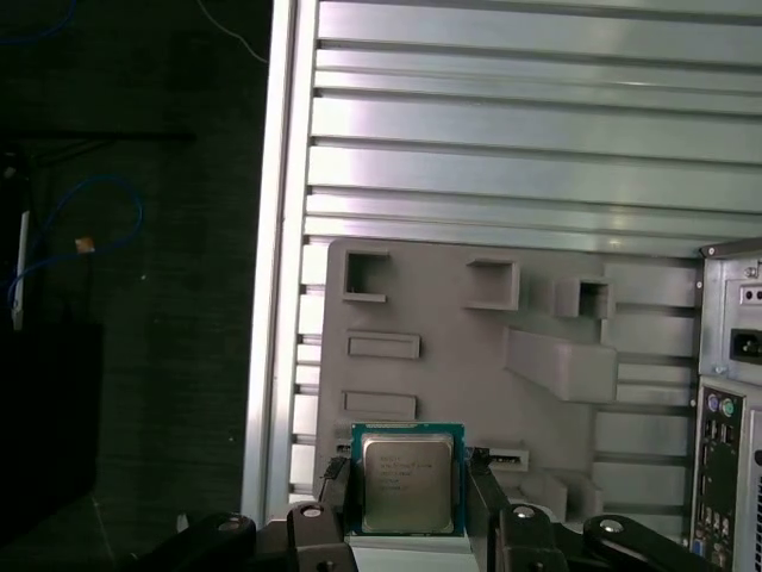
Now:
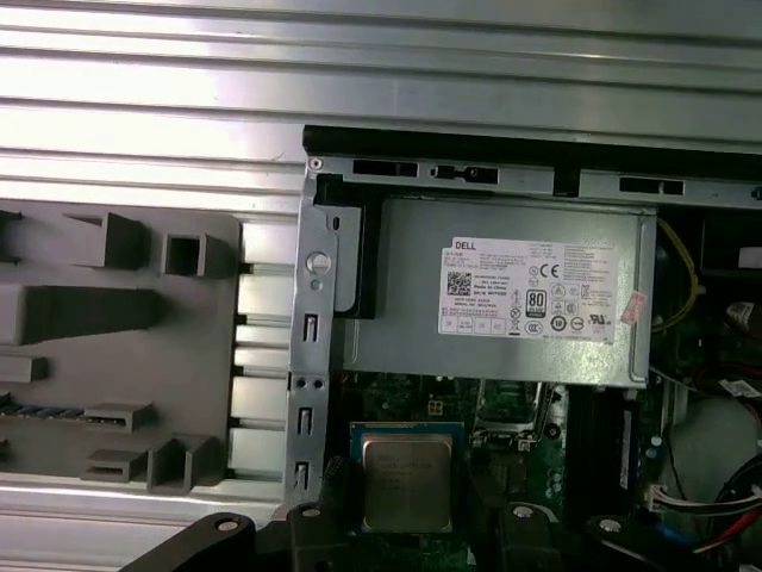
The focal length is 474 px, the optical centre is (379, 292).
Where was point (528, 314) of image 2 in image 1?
out of view
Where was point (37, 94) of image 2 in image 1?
[395, 136]
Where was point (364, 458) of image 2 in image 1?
on the gripper
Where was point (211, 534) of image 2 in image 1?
on the gripper
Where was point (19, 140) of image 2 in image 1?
[378, 180]
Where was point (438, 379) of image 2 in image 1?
out of view
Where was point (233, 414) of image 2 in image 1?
[597, 448]
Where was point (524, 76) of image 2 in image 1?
out of view
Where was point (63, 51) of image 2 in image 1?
[419, 94]
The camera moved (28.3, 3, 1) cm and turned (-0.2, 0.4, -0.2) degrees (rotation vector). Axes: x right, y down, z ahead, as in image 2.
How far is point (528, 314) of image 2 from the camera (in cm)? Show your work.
Match in image 1: out of view, so can't triangulate
Depth ~ 20.6 cm
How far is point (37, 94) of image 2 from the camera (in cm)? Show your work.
Match in image 1: (395, 136)
Lens distortion: small
Corrected for the turn = (395, 136) rotated by (0.2, -0.4, 0.2) degrees = (392, 134)
Parallax in x = 392 - 37 = 355 px
Pixels from centre = 392 - 379 = 13 px
Depth = (focal length * move right - pixels from centre * move ahead) / parallax = (474 * 28.3 - 13 * 1) / 355 = (13414.2 - 13) / 355 = 13401.2 / 355 = 37.7 cm
